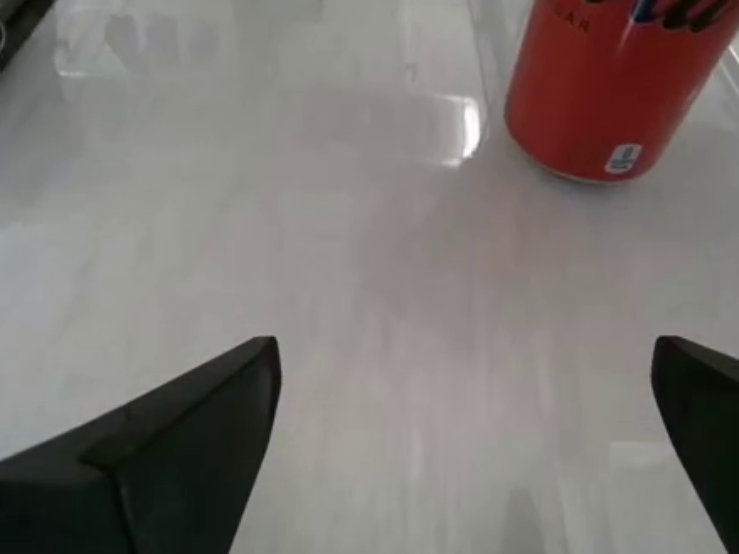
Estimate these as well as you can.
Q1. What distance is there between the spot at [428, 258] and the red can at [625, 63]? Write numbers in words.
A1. Nine centimetres.

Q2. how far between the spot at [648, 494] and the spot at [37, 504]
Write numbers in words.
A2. Fifteen centimetres.

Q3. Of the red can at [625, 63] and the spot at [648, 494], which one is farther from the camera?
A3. The red can at [625, 63].

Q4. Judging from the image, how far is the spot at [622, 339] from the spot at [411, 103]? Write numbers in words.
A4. Thirteen centimetres.

